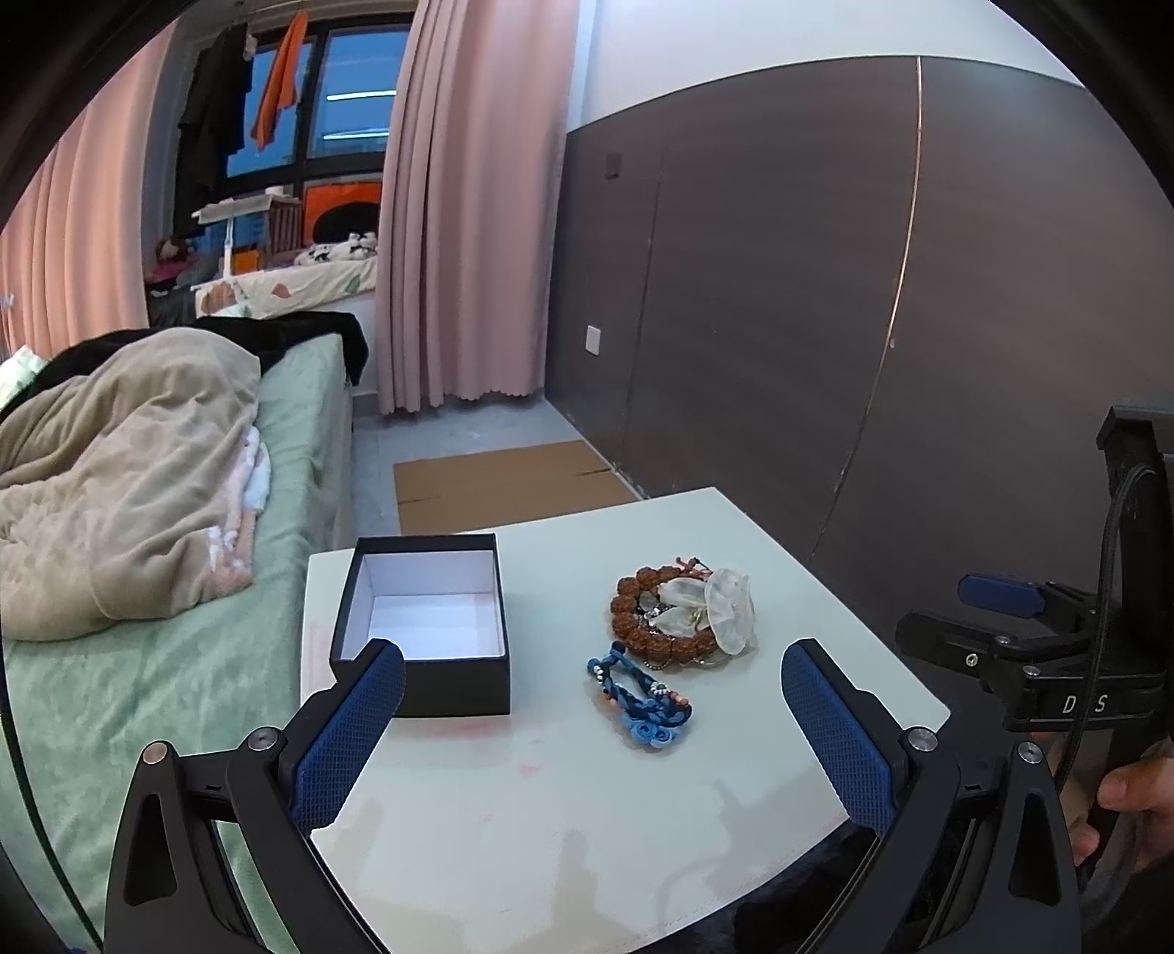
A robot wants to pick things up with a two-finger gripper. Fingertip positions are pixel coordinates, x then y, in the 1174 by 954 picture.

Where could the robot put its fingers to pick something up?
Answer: [[590, 713], [679, 683]]

